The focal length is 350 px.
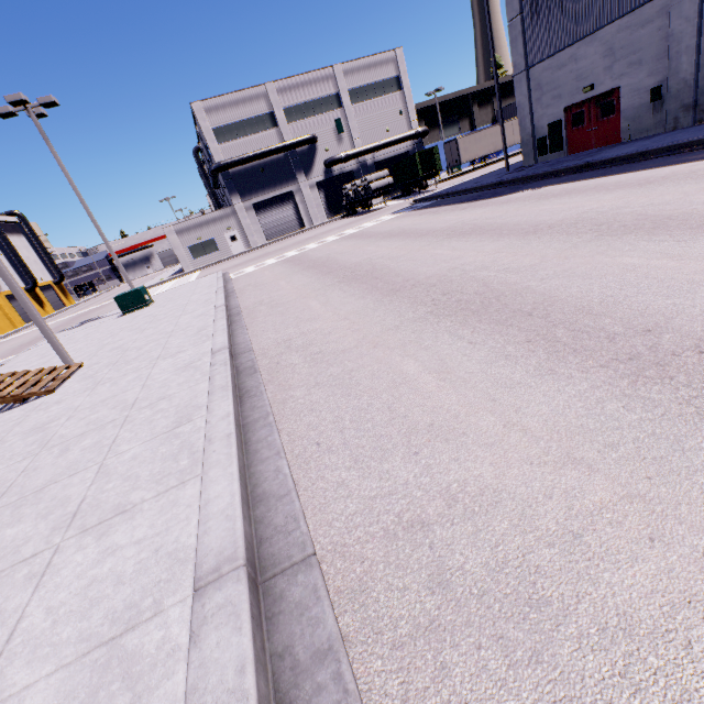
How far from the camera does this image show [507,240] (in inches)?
330

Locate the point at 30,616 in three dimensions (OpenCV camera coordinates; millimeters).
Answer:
(-2192, 1803, 2398)

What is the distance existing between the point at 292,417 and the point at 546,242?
6391 mm

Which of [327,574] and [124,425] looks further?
[124,425]

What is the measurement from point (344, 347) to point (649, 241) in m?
5.10

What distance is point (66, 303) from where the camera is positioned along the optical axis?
64.2 metres

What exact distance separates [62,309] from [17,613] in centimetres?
7269

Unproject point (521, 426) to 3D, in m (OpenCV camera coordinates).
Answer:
(1.40, 0.61, 2.90)

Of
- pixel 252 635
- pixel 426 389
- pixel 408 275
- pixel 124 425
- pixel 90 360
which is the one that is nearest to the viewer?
pixel 252 635

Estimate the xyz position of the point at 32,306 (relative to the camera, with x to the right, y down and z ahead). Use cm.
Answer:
(-862, -123, 949)

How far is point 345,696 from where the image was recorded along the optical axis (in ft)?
5.37

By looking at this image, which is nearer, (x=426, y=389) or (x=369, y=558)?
(x=369, y=558)

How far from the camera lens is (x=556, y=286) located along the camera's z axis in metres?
5.16

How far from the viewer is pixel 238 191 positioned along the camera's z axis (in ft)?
130

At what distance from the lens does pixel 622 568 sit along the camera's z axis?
71.1 inches

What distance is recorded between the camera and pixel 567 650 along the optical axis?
62.7 inches

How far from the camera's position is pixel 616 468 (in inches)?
90.9

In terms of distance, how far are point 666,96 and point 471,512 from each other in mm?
21388

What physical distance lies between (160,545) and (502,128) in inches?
1060

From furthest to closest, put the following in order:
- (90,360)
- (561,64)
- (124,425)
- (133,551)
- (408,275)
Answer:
(561,64) > (90,360) > (408,275) > (124,425) > (133,551)

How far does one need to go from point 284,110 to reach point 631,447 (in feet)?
153

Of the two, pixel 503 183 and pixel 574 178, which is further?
pixel 503 183

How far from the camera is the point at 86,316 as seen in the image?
1198 inches
